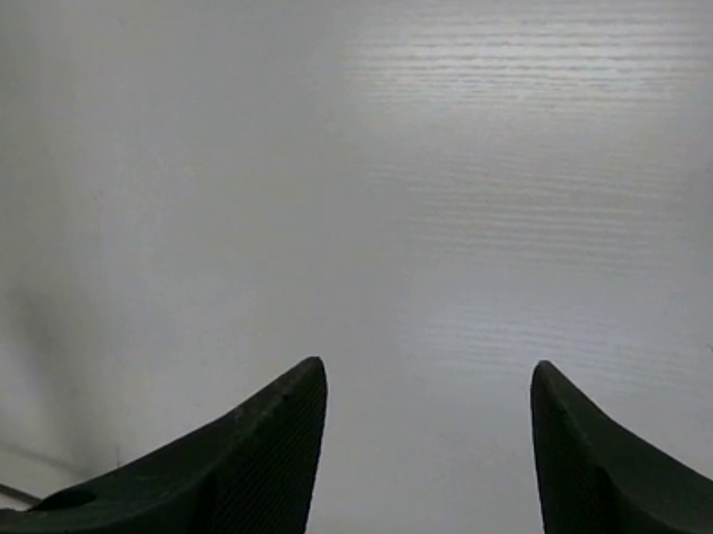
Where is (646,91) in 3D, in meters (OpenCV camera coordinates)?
(0.126, -0.077, 0.290)

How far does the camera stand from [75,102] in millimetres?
499

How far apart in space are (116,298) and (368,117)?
0.268 m

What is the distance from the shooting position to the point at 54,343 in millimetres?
605

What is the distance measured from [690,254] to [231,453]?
265 millimetres

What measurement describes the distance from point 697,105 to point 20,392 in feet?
2.003

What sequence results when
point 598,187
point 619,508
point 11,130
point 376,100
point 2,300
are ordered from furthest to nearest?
point 2,300 > point 11,130 > point 376,100 > point 598,187 > point 619,508

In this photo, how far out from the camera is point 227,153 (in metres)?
0.436

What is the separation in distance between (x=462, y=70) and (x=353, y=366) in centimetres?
19.0

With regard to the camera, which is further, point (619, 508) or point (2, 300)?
point (2, 300)

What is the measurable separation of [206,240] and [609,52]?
281 mm

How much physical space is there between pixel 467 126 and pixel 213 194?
0.599 ft

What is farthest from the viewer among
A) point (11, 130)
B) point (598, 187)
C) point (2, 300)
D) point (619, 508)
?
point (2, 300)

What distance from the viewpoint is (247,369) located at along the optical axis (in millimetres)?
485

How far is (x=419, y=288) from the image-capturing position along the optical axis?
387 mm

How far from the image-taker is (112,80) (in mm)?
473

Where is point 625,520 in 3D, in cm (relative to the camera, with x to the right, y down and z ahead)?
(2.7, 2.6, 6.7)

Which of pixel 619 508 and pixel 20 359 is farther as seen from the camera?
pixel 20 359

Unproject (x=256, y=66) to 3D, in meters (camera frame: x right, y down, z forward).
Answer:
(-0.055, -0.113, 0.405)

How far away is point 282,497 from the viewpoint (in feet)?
0.379

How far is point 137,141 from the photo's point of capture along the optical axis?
477mm

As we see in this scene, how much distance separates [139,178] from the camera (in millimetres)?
487
